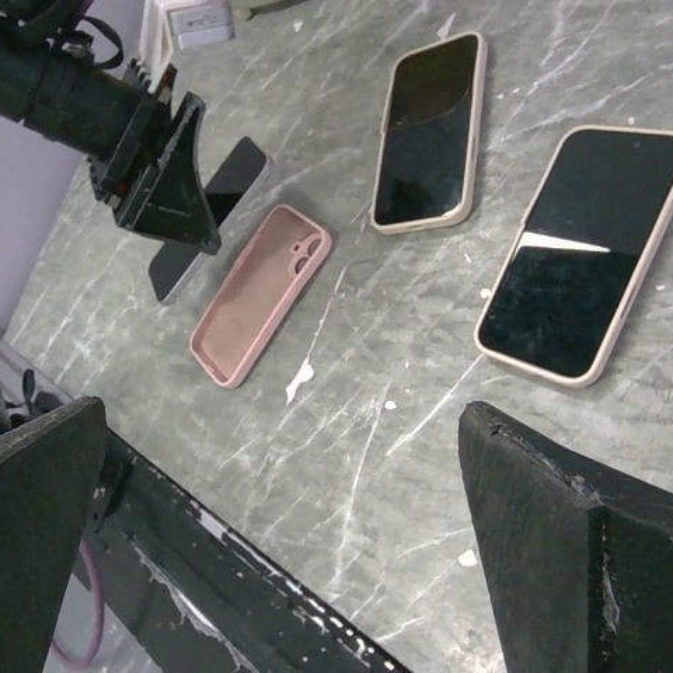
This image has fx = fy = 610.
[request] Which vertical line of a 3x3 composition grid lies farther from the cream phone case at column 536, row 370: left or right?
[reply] left
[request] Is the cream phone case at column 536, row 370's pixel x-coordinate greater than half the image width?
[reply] yes
